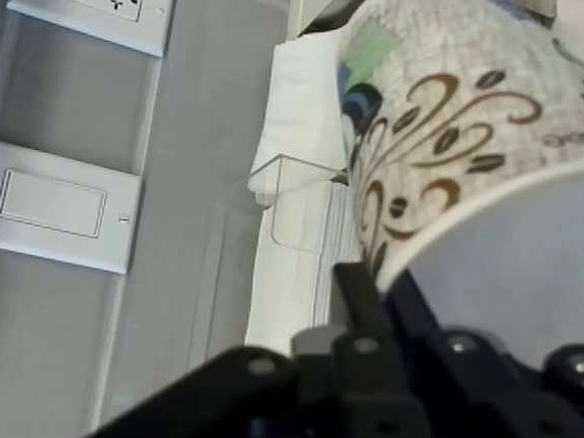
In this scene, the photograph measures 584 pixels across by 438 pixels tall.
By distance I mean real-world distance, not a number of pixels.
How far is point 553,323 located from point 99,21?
45.5cm

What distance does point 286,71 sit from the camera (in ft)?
1.891

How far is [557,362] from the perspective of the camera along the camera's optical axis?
126 mm

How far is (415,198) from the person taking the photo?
0.156 m

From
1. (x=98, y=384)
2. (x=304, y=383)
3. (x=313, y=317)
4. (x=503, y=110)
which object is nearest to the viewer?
(x=304, y=383)

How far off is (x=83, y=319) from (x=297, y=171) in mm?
174

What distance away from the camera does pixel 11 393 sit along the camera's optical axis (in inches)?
18.26

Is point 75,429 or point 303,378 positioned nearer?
point 303,378

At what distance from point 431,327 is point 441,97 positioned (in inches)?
2.23

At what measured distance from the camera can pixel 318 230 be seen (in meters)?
0.449

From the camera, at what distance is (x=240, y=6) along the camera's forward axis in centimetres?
62.5

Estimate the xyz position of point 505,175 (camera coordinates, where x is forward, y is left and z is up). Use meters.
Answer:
(0.145, -0.040, 0.008)

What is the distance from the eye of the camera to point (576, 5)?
482mm

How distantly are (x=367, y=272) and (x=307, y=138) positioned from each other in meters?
0.368

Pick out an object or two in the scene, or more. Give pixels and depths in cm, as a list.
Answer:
- coffee cup (485, 117): 15.9 cm

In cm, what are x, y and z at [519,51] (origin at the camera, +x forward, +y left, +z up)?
(17.7, -5.2, 3.9)

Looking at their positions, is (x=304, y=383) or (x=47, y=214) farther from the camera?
(x=47, y=214)

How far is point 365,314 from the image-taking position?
143 millimetres
